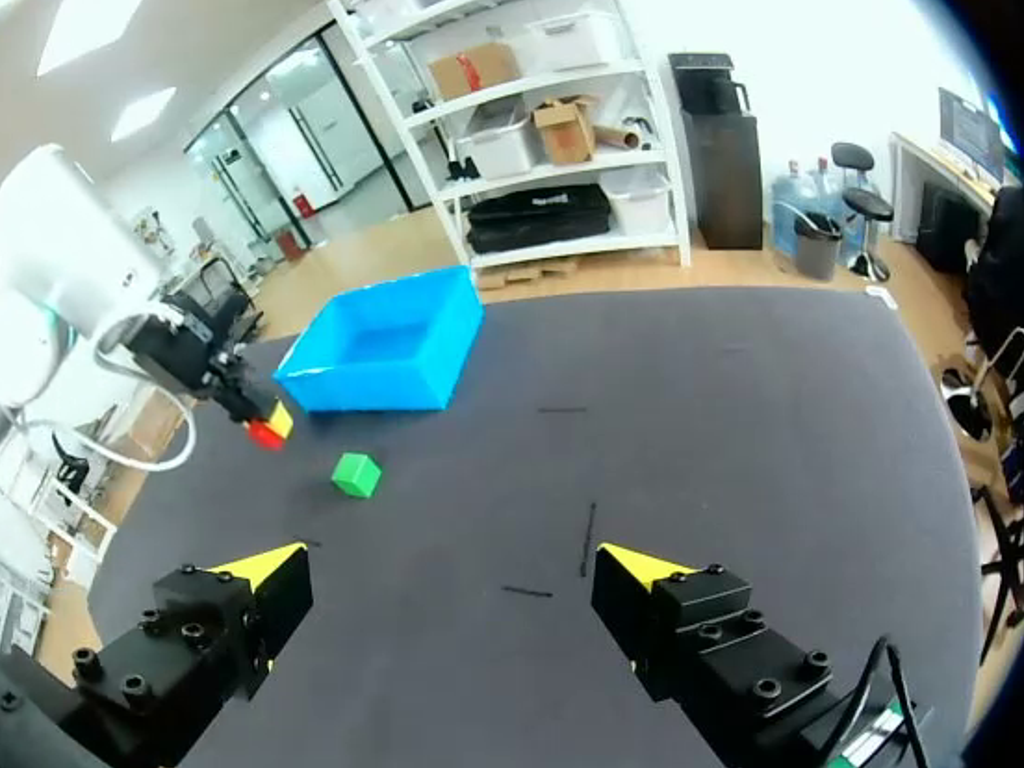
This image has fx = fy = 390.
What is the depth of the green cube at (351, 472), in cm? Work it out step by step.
Physical size ≈ 4.5 cm
Opposite edges: (335, 464), (377, 485)
Apparent size = √((377 − 335)² + (485 − 464)²) = 47 px
Depth = focal length × physical size ÷ apparent size = 390 × 4.5 ÷ 47 = 37.3 cm
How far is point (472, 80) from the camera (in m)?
1.178
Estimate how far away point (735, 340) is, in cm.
31.5
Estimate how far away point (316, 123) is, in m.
2.883
